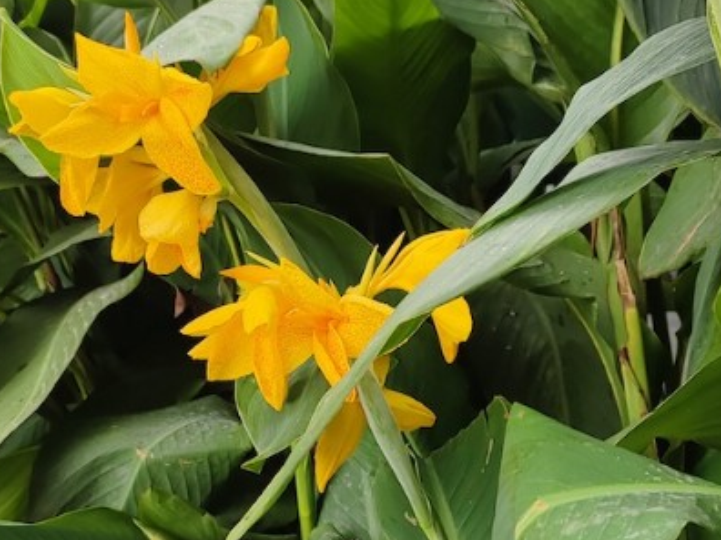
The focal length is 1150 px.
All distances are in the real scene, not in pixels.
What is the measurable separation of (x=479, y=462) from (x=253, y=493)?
0.19 meters

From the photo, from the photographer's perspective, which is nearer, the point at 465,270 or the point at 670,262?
the point at 465,270

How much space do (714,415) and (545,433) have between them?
0.07 m

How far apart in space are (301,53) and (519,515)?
12.2 inches

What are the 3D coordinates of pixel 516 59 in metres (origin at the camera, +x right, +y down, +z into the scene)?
(0.08, -0.11, 0.58)

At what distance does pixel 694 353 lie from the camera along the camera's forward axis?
19.0 inches

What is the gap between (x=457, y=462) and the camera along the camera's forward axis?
522 millimetres

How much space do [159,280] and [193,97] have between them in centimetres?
35

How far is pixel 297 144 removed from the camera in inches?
22.0

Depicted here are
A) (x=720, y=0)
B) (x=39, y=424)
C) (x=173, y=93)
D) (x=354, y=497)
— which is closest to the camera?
(x=720, y=0)

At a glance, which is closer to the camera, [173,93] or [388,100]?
[173,93]

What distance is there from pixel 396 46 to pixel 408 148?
67mm

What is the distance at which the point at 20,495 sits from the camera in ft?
2.15

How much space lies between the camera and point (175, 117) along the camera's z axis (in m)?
0.43

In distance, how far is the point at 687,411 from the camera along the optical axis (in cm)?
42

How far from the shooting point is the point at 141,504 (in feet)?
1.85

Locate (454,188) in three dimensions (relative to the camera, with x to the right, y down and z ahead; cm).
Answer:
(6, -5, 72)

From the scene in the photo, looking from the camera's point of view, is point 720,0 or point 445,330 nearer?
point 720,0

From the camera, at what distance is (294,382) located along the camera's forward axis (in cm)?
53

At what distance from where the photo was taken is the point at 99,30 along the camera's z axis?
0.81 meters

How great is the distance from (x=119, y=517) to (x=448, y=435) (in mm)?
172

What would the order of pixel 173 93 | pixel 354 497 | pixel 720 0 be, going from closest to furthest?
pixel 720 0
pixel 173 93
pixel 354 497

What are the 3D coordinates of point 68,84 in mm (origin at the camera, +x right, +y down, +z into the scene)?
(-135, -85, 528)
